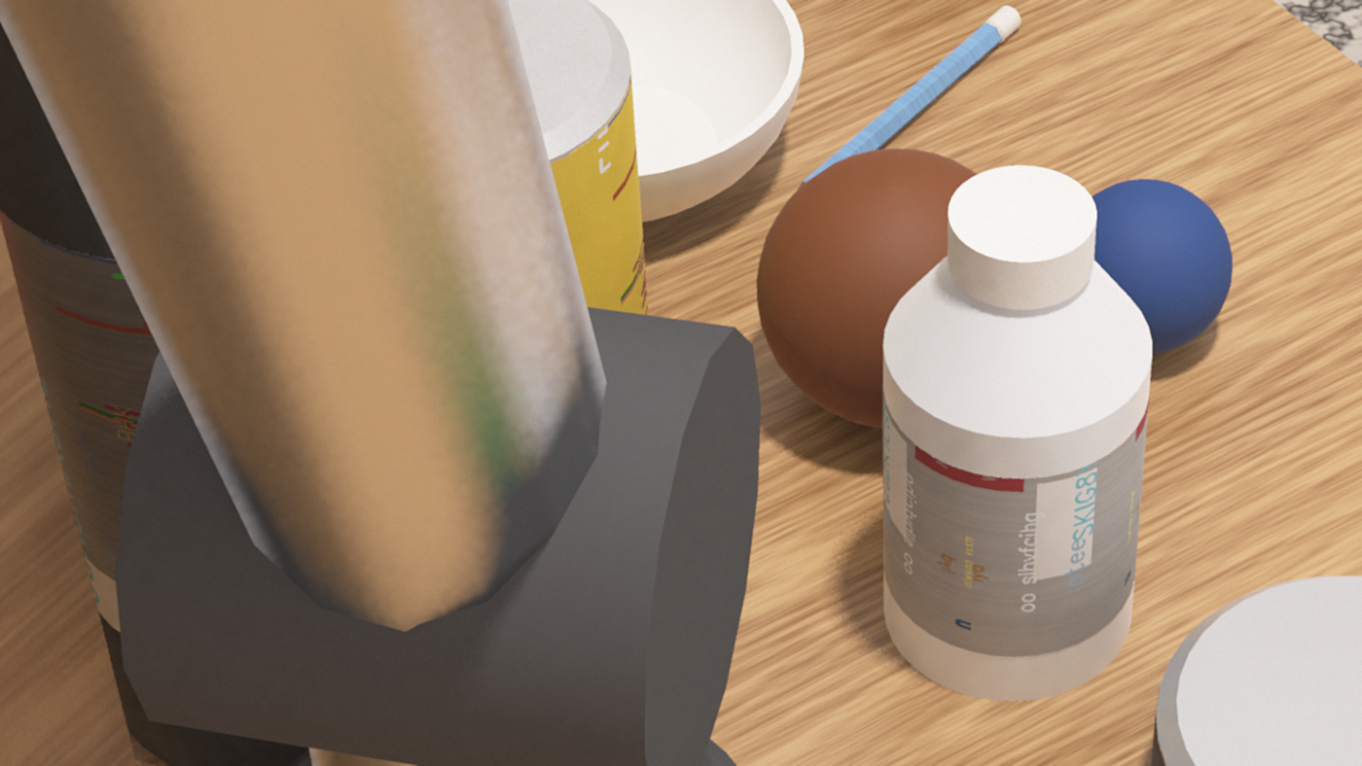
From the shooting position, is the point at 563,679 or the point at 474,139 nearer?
the point at 474,139

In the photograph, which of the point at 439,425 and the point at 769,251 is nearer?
the point at 439,425

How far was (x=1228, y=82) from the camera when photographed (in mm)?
875

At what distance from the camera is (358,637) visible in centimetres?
54.2

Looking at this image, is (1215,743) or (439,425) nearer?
(439,425)

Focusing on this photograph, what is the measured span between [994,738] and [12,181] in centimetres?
25.1

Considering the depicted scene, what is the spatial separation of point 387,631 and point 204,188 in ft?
0.437

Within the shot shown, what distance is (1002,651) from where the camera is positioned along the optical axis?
2.328ft

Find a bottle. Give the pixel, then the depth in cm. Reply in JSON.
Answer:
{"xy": [1014, 446], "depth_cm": 66.6}

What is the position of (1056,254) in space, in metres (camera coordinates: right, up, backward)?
(0.075, 0.026, -0.649)

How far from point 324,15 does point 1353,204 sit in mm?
486

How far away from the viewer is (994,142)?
86.1 cm

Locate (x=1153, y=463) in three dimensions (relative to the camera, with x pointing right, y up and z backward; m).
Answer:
(0.113, -0.019, -0.772)

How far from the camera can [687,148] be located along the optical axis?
859 millimetres

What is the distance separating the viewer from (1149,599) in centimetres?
74.1

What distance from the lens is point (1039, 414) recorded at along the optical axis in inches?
26.09

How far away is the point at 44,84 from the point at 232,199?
29mm

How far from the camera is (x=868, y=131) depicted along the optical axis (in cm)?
85.6
